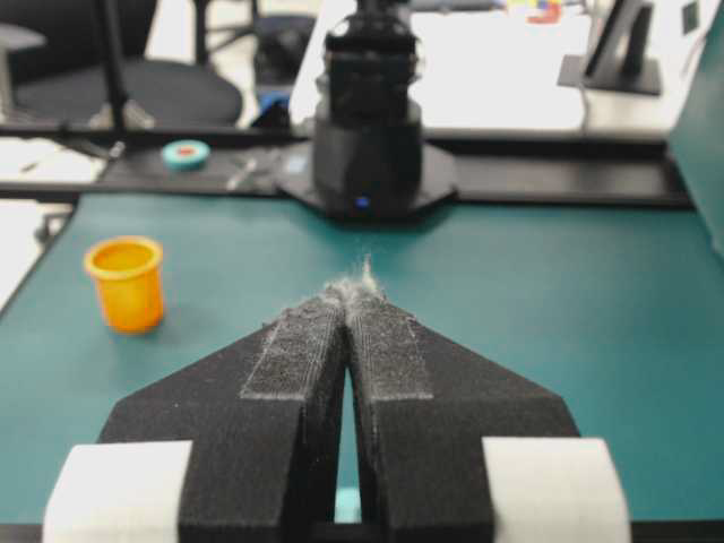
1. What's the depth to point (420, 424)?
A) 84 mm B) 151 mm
A)
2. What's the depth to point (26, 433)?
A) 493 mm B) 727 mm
A)
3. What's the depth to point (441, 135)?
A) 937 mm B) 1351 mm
A)
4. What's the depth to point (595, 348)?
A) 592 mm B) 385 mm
A)
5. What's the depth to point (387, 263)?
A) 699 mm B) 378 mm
A)
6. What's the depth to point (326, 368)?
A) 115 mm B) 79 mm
A)
